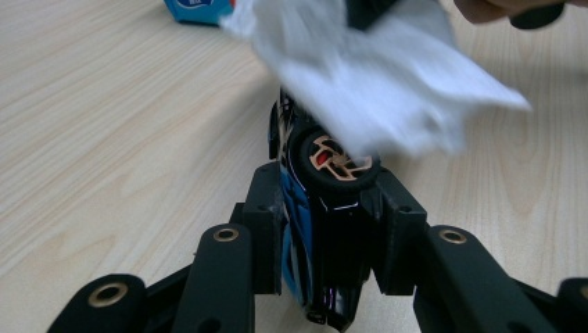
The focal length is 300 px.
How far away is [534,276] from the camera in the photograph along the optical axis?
12.6cm

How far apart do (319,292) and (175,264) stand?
0.077 meters

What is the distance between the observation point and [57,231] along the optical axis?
0.138 m

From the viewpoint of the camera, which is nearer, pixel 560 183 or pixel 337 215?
pixel 337 215

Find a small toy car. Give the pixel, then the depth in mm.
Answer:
(319,208), 75 mm

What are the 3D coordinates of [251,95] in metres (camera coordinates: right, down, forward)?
(-0.028, -0.048, 0.203)

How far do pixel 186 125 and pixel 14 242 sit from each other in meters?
0.098

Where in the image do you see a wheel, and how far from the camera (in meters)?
(340, 163), 0.081 meters

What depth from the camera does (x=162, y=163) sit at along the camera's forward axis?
0.539ft

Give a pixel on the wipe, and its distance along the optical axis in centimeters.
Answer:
[387, 89], 8.6 centimeters

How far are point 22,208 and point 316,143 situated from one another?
15.4cm

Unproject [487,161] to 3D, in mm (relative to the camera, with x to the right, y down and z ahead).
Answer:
(108, -3, 167)

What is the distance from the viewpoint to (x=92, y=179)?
15.7cm

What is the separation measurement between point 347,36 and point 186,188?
0.355 feet

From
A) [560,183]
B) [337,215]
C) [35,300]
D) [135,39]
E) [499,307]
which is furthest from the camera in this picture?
[135,39]

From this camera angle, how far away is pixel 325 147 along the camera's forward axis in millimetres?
82

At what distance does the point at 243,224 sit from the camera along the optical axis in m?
0.072

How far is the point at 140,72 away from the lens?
0.219 meters

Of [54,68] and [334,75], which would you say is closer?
[334,75]

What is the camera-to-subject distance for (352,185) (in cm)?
7.6
